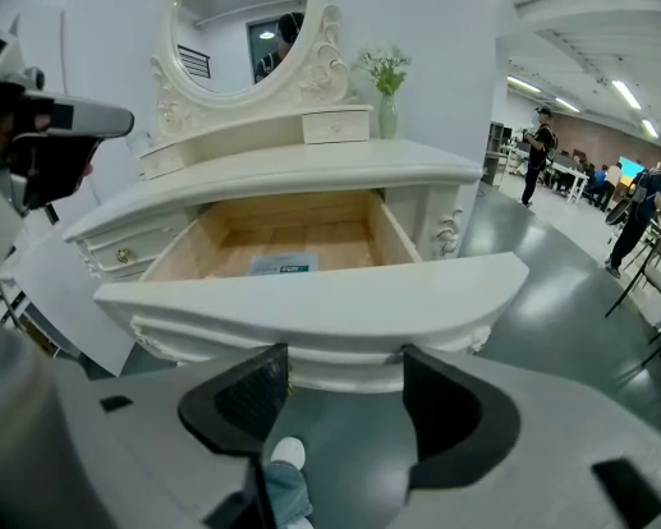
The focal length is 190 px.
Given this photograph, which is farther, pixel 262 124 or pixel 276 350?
pixel 262 124

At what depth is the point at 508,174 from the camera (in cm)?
304.5

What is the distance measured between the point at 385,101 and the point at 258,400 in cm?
65.1

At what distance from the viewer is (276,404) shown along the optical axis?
0.265 feet

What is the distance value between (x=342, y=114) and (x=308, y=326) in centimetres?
50.6

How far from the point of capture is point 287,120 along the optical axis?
1.541 feet

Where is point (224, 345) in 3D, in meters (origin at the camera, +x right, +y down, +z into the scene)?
(-0.064, 0.049, 0.104)

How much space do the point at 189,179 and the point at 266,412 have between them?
37.5 centimetres

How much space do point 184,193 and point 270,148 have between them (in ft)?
1.10

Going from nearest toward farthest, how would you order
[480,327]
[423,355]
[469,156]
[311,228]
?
[423,355] → [480,327] → [311,228] → [469,156]

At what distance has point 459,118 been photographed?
0.49 m

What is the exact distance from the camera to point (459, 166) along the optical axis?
0.721 ft

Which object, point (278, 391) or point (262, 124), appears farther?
point (262, 124)

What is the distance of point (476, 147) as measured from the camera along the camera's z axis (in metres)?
0.56

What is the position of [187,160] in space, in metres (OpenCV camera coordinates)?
(-0.449, -0.315, 0.472)

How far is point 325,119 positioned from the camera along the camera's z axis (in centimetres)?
40.6

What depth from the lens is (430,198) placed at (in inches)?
10.75

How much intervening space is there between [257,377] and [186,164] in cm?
68.0

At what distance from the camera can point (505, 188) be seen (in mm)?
2630

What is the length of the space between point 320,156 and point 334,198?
8.2 centimetres

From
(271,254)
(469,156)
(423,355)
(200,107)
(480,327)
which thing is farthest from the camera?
(469,156)

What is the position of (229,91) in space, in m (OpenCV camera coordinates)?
(-0.325, -0.532, 0.430)

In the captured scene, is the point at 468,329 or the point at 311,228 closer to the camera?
the point at 468,329
